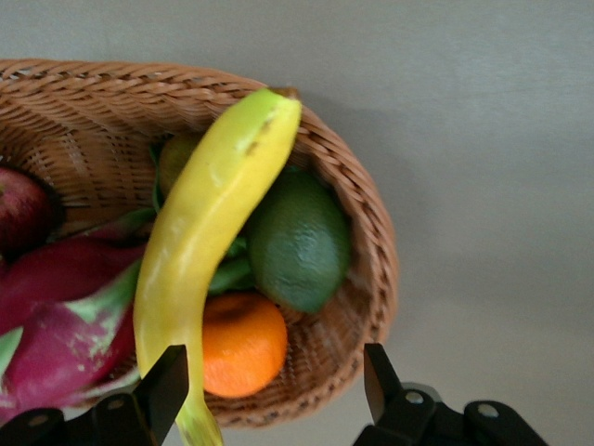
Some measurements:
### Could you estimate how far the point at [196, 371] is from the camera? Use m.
It's roughly 0.205 metres from the lens.

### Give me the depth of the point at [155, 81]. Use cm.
Roughly 19.2 centimetres.

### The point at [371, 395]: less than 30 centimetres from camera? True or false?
true

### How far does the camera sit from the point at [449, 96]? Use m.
0.237 metres or so.

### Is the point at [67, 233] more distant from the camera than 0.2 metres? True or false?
true

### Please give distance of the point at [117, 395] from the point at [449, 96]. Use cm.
I get 24.4 centimetres.

